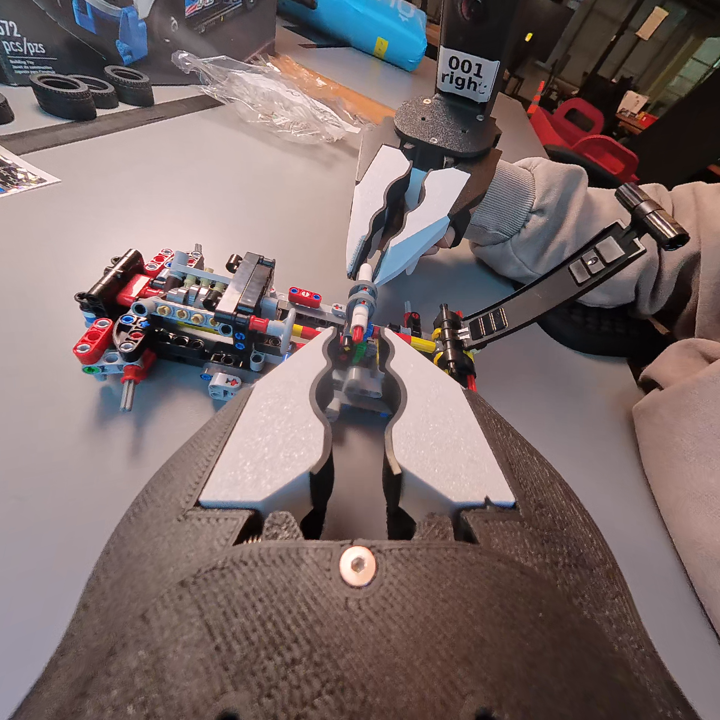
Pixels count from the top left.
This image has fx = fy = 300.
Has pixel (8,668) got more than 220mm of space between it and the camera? No.
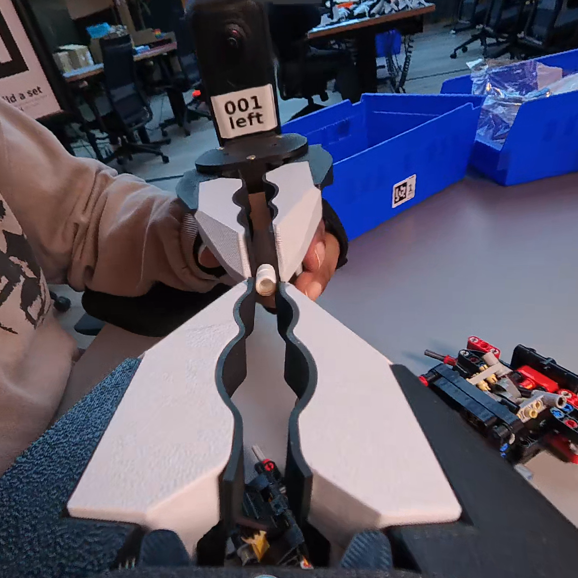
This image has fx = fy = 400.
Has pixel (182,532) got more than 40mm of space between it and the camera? Yes.
